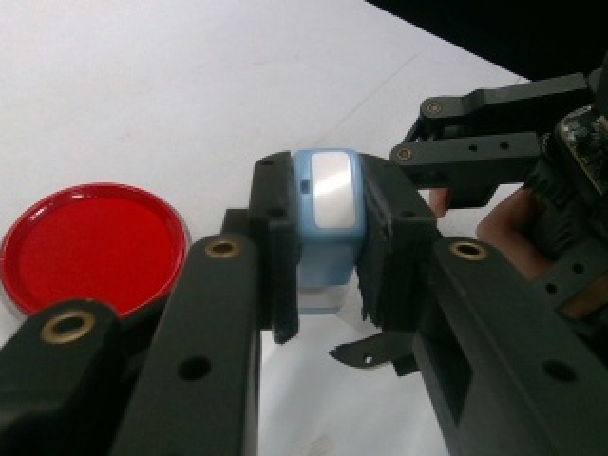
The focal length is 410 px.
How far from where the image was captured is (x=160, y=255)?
185 millimetres

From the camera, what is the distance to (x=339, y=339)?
0.195 meters

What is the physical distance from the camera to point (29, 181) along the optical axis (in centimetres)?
20.7

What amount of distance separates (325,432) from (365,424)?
0.018 meters

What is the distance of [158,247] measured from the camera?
18.7 centimetres

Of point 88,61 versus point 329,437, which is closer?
point 329,437

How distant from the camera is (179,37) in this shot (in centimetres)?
32.0

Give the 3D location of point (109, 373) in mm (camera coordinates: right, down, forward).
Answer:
(-28, 21, 58)

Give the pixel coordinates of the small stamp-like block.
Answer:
(327, 223)

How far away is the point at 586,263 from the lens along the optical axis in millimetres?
125

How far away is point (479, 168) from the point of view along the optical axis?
146 mm

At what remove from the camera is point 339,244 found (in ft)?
0.321

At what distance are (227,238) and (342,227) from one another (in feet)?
0.095

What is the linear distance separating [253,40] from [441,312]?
1.061 feet

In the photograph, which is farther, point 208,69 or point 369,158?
point 208,69

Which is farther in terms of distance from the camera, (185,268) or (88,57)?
(88,57)

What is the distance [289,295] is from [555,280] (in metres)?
0.087

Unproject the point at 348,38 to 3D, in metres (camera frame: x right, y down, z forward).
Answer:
(0.041, -0.175, 0.383)
